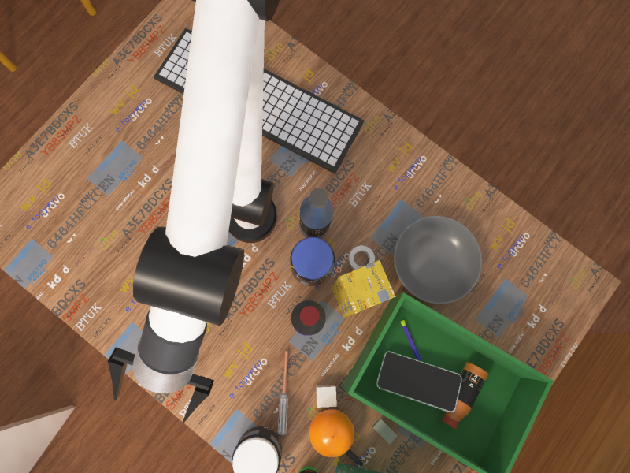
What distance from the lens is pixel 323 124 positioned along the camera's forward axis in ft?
3.65

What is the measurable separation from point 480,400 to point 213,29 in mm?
850

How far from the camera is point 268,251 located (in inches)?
42.35

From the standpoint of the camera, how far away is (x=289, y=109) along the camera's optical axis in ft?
3.66

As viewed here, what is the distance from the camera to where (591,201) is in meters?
2.07

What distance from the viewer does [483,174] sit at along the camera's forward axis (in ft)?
6.81

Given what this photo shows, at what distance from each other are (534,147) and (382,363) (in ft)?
4.74

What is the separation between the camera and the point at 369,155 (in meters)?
1.12

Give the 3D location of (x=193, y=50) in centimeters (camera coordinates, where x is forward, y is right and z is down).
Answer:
(50.2, -11.4, -17.5)

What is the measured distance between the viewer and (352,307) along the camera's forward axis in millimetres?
861

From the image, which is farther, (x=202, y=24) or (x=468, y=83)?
(x=468, y=83)

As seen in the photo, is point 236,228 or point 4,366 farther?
point 4,366

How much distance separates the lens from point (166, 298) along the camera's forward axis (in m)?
0.51

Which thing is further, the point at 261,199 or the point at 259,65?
the point at 261,199

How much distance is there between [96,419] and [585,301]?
1.61 meters

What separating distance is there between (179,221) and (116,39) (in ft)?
6.27

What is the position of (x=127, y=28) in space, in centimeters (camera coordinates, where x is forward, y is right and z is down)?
(213.9, -74.9, -83.1)
